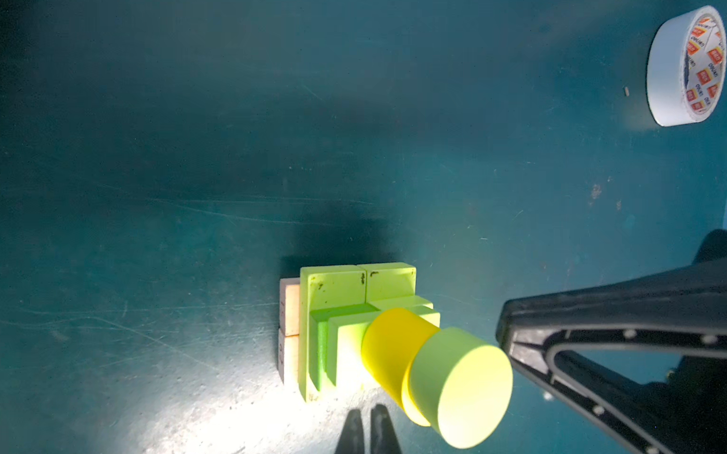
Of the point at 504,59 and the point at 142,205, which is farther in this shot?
the point at 504,59

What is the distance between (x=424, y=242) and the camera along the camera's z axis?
0.677 ft

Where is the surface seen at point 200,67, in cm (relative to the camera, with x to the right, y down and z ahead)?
(-7.3, -6.6, 14.4)

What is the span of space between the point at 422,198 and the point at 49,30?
0.183m

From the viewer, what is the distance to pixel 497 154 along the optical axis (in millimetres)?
226

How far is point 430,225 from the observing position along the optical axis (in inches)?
8.16

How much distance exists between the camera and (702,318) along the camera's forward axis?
81 millimetres

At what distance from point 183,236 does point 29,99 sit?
70 mm

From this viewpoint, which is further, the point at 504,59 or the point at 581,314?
the point at 504,59

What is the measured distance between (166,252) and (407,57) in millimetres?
160

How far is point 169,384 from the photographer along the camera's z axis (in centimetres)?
15.1

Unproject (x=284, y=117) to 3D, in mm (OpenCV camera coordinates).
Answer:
(-40, -51, 161)

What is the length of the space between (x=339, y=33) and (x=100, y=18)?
0.101 metres

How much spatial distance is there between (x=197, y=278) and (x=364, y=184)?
3.83 inches

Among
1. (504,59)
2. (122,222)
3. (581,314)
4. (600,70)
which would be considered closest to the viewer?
(581,314)

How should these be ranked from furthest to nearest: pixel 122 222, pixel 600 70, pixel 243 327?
pixel 600 70 → pixel 243 327 → pixel 122 222

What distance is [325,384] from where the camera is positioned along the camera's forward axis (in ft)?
0.450

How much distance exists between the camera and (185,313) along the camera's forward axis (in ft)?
0.496

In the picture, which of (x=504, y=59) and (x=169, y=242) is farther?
(x=504, y=59)

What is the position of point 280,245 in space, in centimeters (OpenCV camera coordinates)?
(-4.3, 1.0, 16.7)

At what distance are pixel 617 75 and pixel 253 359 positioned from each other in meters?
0.354

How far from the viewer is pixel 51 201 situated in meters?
0.127

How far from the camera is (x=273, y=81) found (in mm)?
157
